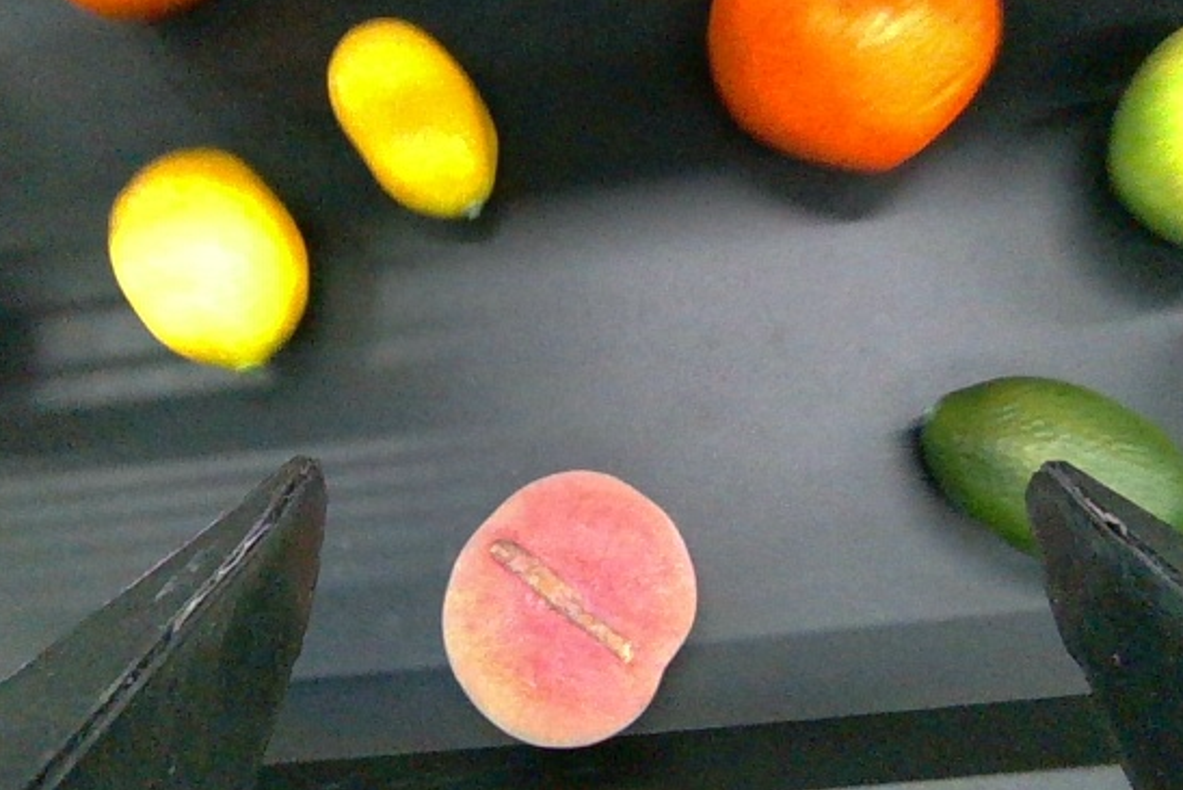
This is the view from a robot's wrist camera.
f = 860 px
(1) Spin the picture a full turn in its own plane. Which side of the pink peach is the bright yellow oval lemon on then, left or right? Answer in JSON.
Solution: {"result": "left"}
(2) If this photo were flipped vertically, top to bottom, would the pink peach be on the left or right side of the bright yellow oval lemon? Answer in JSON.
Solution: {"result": "right"}
